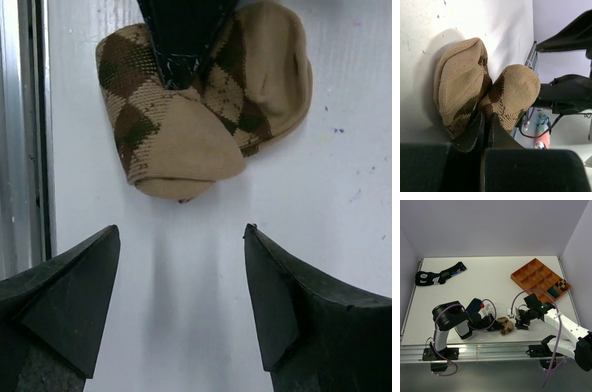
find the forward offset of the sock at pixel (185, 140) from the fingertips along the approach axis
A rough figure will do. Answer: Approximately 3 cm
